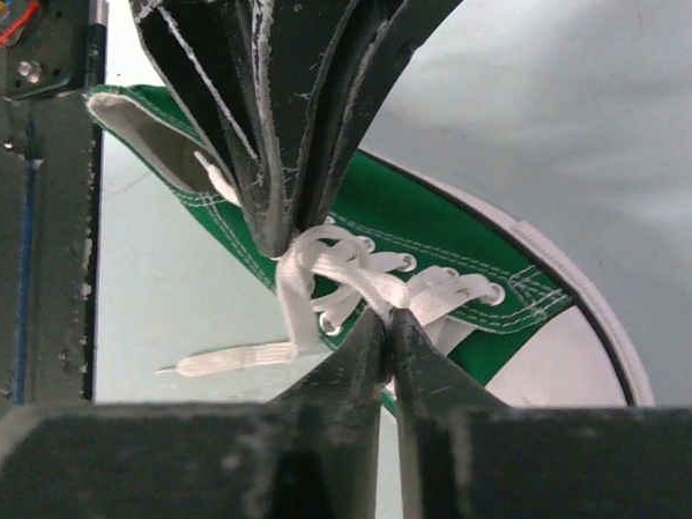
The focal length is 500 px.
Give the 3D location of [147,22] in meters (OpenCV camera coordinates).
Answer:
(-0.054, -0.064, 0.139)

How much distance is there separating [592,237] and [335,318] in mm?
108

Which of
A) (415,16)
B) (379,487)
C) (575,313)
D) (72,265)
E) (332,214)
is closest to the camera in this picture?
(415,16)

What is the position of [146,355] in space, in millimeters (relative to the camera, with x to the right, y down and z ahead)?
(-116, 56, 302)

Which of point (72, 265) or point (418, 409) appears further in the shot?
point (72, 265)

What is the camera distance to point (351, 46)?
4.60 inches

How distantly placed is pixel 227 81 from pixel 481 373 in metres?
0.122

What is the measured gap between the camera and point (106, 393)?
12.37 inches

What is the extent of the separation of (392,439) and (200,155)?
15.2 cm

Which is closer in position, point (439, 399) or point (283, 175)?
point (439, 399)

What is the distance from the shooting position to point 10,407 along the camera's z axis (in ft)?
1.144

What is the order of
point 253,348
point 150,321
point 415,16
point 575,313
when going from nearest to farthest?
point 415,16, point 575,313, point 253,348, point 150,321

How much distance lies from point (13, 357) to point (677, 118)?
408mm

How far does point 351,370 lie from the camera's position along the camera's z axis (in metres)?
0.097

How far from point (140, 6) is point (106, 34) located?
0.244 m

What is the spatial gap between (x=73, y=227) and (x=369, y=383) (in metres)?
0.304

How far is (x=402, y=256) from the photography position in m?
0.188

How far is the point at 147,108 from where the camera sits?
21.9cm

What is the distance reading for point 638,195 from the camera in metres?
0.187

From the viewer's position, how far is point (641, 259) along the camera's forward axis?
0.185 metres

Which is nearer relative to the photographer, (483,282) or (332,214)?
(483,282)

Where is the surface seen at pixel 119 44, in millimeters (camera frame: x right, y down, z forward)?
(-146, -140, 334)

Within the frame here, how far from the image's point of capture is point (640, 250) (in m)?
0.185
